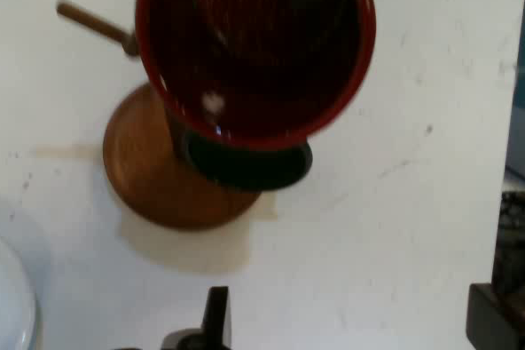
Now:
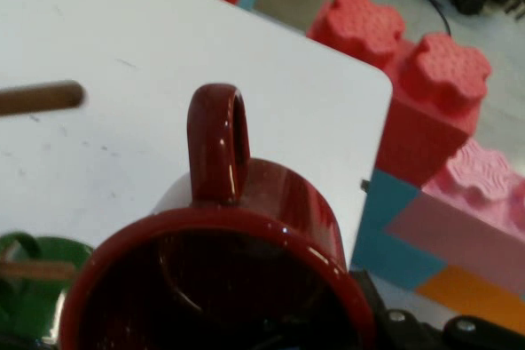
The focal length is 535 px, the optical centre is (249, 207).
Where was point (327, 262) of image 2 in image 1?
moved
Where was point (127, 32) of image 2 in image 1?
out of view
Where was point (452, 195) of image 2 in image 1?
out of view
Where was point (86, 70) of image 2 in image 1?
out of view
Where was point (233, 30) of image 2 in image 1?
out of view
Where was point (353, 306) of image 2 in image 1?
moved
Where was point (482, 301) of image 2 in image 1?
out of view
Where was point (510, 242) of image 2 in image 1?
out of view
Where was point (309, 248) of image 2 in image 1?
moved
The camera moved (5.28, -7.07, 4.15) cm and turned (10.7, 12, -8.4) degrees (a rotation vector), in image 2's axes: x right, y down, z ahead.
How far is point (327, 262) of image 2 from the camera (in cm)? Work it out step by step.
In image 1: it moved, so can't triangulate
Estimated depth: about 13.1 cm
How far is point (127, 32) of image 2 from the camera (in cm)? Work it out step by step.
In image 1: out of view, so can't triangulate
Estimated depth: about 61.0 cm
